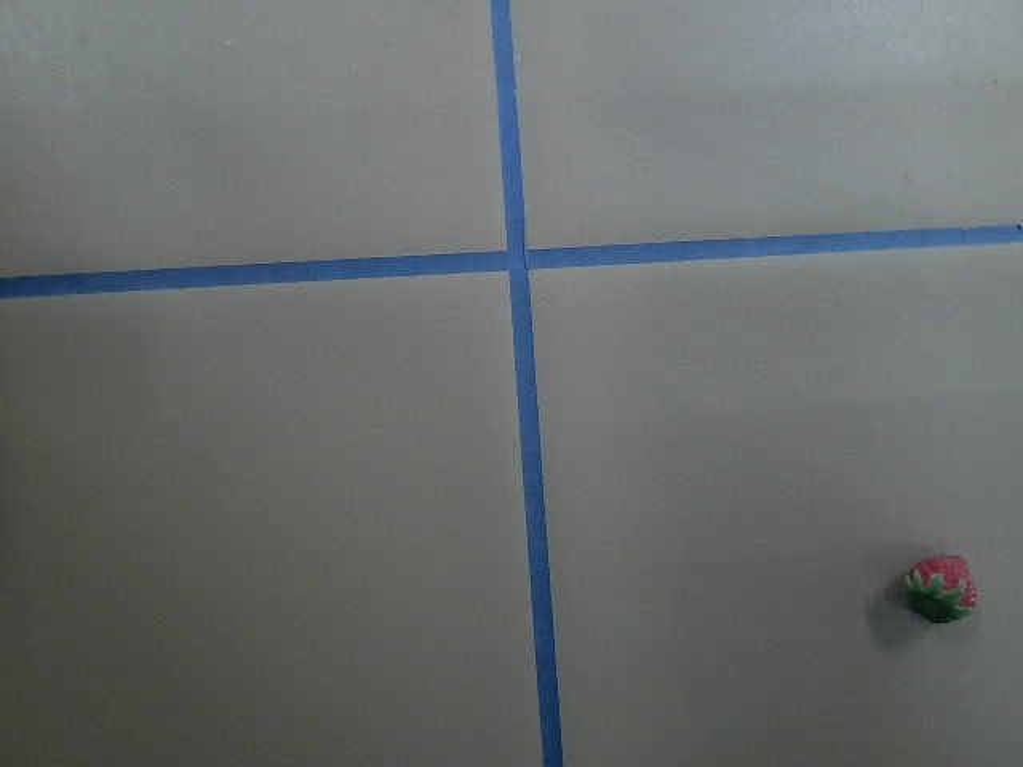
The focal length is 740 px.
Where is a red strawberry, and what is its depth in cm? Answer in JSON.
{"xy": [939, 582], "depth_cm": 34.9}
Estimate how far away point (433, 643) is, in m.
0.36
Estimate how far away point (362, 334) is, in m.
0.36
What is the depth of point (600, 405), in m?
0.37
